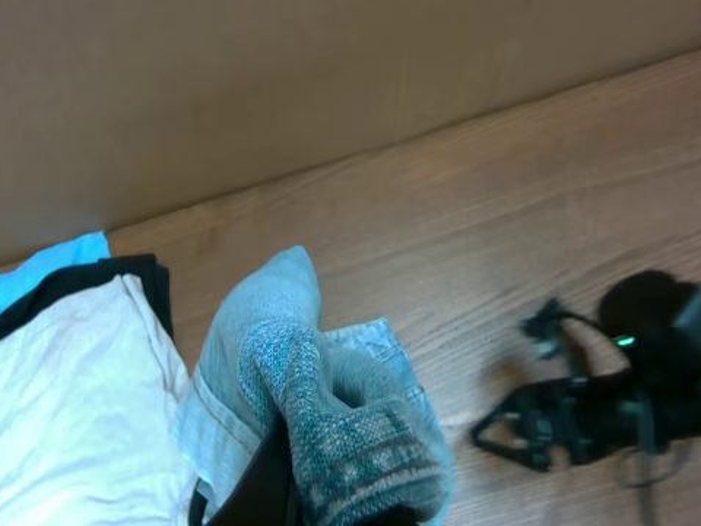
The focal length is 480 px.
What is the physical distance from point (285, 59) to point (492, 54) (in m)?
0.27

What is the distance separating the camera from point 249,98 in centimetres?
52.2

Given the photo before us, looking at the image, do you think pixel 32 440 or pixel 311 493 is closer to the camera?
pixel 311 493

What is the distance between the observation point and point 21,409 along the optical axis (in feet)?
1.68

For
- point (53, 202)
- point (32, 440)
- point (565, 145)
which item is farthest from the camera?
point (565, 145)

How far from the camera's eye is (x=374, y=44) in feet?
1.67

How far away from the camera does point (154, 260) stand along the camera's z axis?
621mm

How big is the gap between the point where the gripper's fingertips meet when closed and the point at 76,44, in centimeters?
44.3

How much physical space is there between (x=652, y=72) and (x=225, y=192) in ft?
2.12

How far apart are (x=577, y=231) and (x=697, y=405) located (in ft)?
1.03

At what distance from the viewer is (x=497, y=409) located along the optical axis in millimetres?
426

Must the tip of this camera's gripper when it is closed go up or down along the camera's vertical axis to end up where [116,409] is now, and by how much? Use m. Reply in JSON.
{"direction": "down", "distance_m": 0.128}

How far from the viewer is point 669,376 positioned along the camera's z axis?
1.119 ft

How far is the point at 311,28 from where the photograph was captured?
0.46 metres

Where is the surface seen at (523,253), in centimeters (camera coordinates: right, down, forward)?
(21.6, -1.2, 61.0)

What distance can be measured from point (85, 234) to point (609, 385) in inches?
25.87

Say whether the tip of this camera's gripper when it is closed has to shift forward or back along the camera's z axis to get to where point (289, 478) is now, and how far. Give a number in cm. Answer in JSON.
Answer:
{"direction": "back", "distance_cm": 2.9}

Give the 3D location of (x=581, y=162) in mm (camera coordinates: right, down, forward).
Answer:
(312, -136, 662)

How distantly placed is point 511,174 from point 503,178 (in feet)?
0.05

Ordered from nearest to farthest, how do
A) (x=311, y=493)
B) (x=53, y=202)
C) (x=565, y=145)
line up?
(x=311, y=493) → (x=53, y=202) → (x=565, y=145)

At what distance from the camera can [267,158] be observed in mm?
631

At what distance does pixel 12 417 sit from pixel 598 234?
0.73 metres

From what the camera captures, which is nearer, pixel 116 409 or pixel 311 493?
pixel 311 493

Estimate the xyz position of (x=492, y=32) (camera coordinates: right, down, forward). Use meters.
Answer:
(0.163, -0.265, 0.556)

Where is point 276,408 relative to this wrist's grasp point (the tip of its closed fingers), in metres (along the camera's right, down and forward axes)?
(-0.007, -0.005, -0.001)

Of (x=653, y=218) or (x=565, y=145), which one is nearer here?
(x=653, y=218)

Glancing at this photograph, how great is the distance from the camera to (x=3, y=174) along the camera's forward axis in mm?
505
